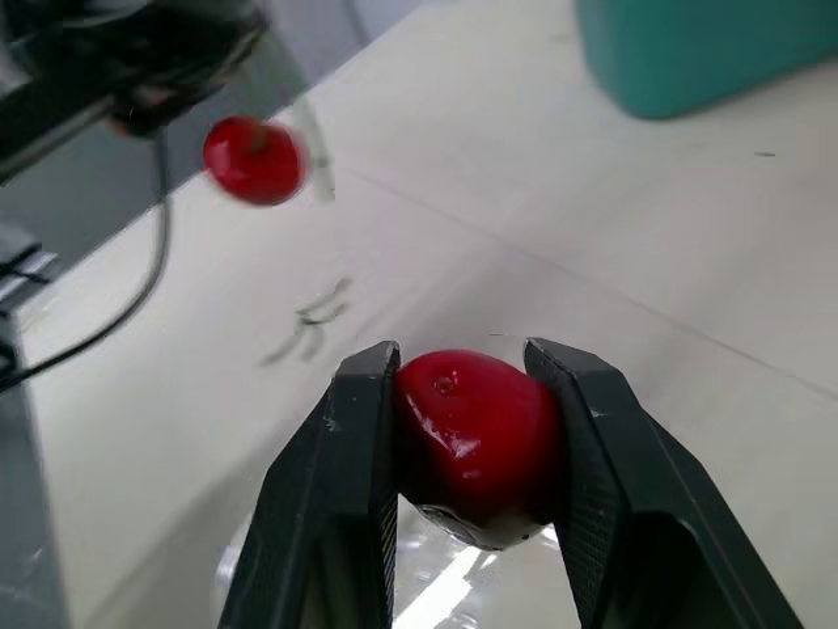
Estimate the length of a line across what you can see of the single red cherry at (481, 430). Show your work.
Actual size: about 3.0 cm
Endpoints: (481, 353), (481, 548)
Size in pixels = 548 - 353 = 195 px
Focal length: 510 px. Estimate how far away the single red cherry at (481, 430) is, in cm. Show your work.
Distance = focal length * actual size / size in pixels = 510 * 3.0 / 195 = 7.8 cm
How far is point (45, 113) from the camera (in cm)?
14.6
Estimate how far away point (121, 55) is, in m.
0.146
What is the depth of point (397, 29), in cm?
76.6
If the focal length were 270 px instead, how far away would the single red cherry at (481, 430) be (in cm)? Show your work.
Distance = focal length * actual size / size in pixels = 270 * 3.0 / 195 = 4.2 cm
